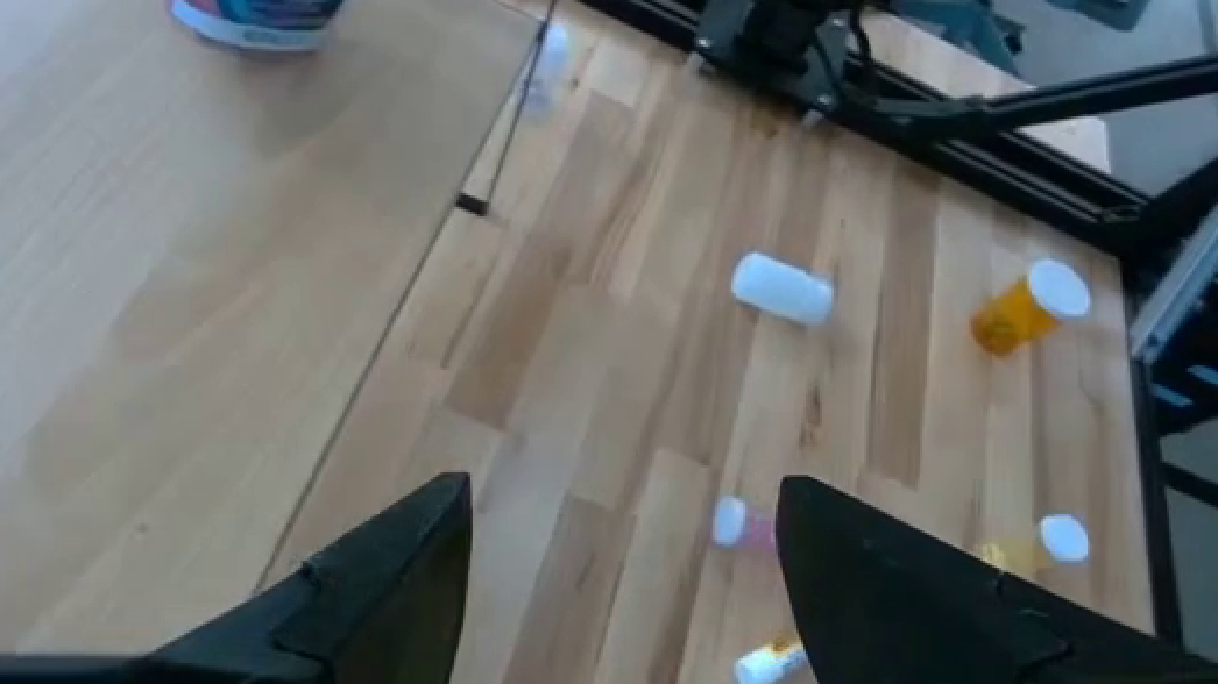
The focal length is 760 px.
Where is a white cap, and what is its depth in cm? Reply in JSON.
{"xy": [1060, 291], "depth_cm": 51.3}
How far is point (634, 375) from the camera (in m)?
0.47
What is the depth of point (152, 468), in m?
0.23
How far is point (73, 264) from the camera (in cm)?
25.0
